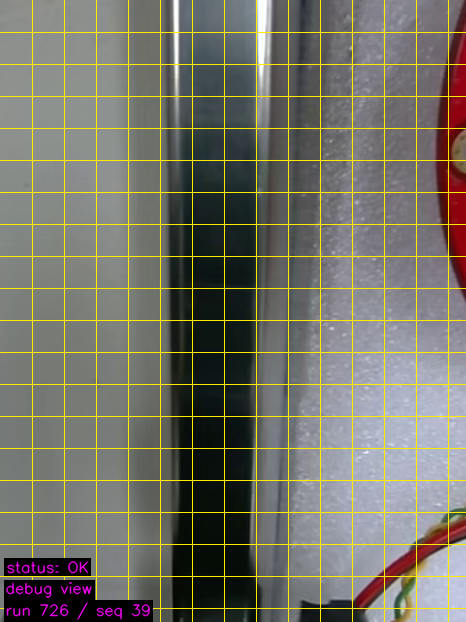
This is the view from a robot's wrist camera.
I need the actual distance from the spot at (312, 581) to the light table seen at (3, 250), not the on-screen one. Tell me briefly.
About 8.5 cm, straight-line.
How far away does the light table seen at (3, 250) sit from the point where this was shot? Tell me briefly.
It's about 9.3 cm away.
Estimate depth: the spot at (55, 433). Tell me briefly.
The camera is 10.2 cm from the spot at (55, 433).
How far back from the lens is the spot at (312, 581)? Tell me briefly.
Close to 10.7 cm.
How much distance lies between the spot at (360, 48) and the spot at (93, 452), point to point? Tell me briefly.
Roughly 8.1 cm in a straight line.
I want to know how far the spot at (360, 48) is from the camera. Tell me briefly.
Somewhere near 8.4 cm.
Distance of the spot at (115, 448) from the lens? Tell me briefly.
Maybe 10.3 cm.
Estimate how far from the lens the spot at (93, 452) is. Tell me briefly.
10.3 cm or so.
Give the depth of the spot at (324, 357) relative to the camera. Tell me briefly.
Approximately 9.5 cm.
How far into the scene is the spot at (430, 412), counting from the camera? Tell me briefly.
9.8 cm.
